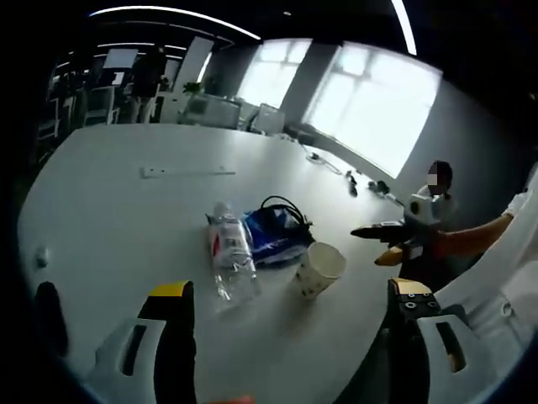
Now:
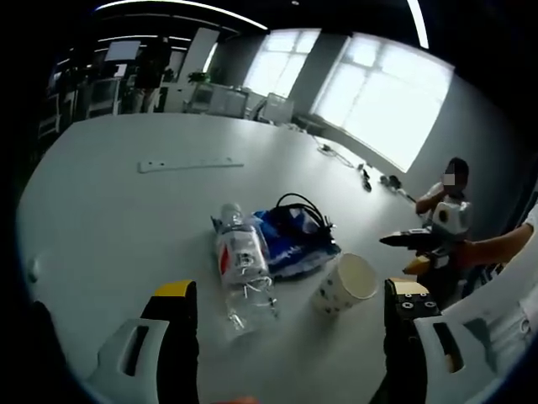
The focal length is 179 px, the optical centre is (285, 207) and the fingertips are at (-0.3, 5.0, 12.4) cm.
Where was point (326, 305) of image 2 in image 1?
[302, 288]
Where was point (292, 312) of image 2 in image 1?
[272, 293]
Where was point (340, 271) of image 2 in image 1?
[310, 255]
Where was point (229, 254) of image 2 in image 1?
[220, 241]
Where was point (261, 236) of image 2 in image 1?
[246, 228]
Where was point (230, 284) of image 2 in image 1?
[220, 266]
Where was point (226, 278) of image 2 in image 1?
[217, 259]
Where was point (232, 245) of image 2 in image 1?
[222, 233]
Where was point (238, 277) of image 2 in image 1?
[227, 260]
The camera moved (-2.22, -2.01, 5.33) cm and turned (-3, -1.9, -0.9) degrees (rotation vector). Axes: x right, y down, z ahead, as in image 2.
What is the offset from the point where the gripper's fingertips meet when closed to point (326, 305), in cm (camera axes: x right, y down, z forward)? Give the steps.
Same point in image 1: (302, 288)
Lens distortion: too large to triangulate
Estimated depth ≈ 20.8 cm
Right of the camera ≈ 5.4 cm
Down from the camera ≈ 13.1 cm
Offset = (right, down, depth) - fingertips = (5.4, 13.1, 20.8) - (-0.3, 5.0, 12.4) = (5.7, 8.1, 8.4) cm
Would closing now pinch that exact spot? no
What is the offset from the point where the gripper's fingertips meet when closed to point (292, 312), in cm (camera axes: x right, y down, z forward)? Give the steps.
Same point in image 1: (272, 293)
Lens distortion: too large to triangulate
Estimated depth ≈ 21.0 cm
Right of the camera ≈ 0.9 cm
Down from the camera ≈ 14.1 cm
Offset = (right, down, depth) - fingertips = (0.9, 14.1, 21.0) - (-0.3, 5.0, 12.4) = (1.2, 9.1, 8.6) cm
Would closing now pinch that exact spot? no
